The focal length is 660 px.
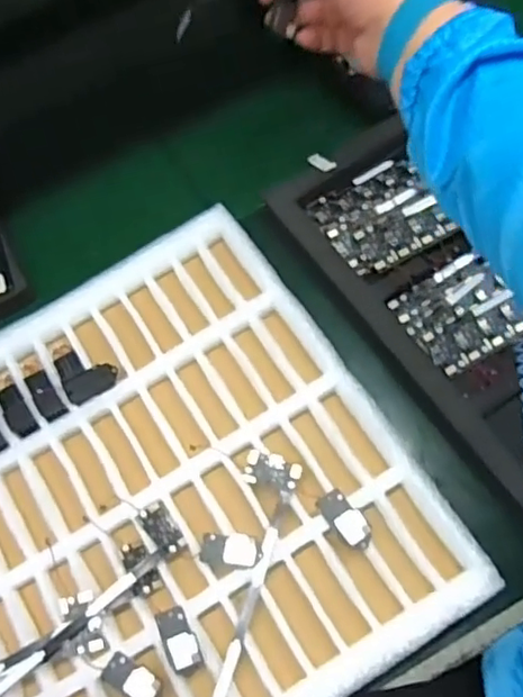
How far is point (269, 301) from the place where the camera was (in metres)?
0.507

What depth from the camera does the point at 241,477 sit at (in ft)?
1.492

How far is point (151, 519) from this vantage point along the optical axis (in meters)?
0.449

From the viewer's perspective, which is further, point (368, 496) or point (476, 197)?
point (368, 496)

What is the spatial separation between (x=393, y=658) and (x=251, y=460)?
151 millimetres

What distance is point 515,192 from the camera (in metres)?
0.354

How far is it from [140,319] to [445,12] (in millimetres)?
292

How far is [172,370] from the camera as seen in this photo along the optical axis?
1.607 feet

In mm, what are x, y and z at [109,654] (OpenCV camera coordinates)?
(-99, 198, 419)

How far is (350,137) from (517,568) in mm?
370

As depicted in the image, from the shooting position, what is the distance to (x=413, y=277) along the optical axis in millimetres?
534

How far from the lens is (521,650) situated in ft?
1.447

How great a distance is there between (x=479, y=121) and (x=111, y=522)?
34.0cm

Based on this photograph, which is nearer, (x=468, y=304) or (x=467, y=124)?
(x=467, y=124)

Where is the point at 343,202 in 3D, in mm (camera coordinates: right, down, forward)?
(69, -124, 570)

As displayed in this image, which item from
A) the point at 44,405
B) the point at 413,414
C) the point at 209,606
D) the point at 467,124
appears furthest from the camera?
the point at 413,414

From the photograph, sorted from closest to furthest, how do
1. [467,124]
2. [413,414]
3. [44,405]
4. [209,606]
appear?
1. [467,124]
2. [209,606]
3. [44,405]
4. [413,414]

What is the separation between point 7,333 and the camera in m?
0.516

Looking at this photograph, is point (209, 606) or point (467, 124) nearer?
point (467, 124)

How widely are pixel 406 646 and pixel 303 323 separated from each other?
0.741 ft

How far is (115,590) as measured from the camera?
424 millimetres

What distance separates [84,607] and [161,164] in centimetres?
40.2

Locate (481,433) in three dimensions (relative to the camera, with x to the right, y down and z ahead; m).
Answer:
(0.158, 0.062, 0.491)
